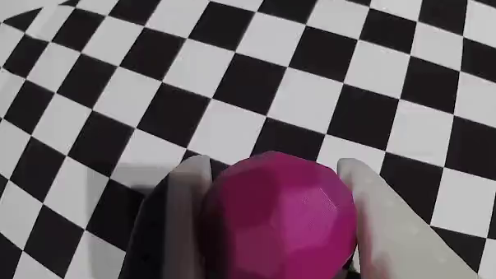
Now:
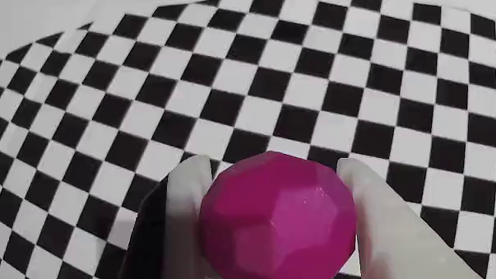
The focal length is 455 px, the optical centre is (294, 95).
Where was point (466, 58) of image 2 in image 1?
out of view
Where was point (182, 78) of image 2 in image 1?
[217, 96]
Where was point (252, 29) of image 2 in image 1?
[331, 20]
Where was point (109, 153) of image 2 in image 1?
[94, 217]
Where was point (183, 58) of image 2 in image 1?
[220, 60]
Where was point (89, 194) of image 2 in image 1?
out of view
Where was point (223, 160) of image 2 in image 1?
hidden
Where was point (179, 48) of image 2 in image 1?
[214, 43]
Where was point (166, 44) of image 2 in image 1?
[192, 36]
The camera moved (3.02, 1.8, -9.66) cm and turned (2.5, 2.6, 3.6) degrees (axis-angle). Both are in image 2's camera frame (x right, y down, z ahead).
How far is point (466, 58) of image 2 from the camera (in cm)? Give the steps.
Same point in image 1: out of view, so can't triangulate
Estimated depth: about 25.5 cm
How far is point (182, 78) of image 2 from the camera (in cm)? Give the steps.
Same point in image 1: (217, 96)
Lens distortion: small
Without the rotation = (217, 96) rotated by (-2.5, -2.6, -3.6) degrees = (196, 121)
Parallax in y = 121 - 78 = 43 px
Pixels from centre = 121 - 95 = 26 px
Depth = (focal length * move down - pixels from centre * move ahead) / parallax = (455 * 1.8 - 26 * (-9.66)) / 43 = (819 - (-251.16)) / 43 = 1070.16 / 43 = 24.9 cm
